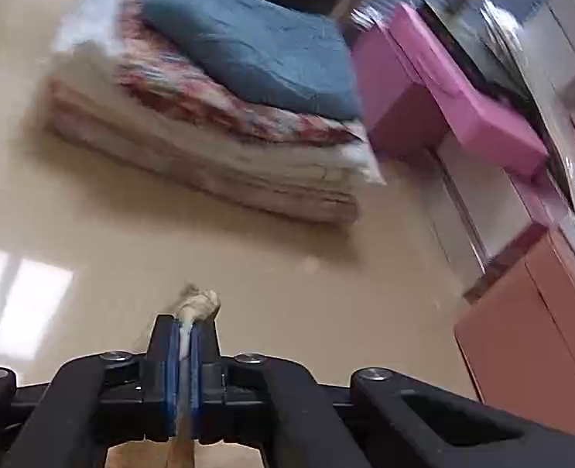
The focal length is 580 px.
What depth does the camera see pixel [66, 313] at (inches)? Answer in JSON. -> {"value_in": 11.8}
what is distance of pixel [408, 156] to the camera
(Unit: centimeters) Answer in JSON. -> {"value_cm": 65.6}
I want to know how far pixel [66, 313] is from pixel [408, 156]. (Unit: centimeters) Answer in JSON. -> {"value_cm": 46.1}
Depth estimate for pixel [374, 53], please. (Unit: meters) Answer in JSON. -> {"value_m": 0.657}
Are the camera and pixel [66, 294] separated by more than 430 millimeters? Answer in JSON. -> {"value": false}
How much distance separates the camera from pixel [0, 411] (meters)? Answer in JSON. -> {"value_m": 0.082}
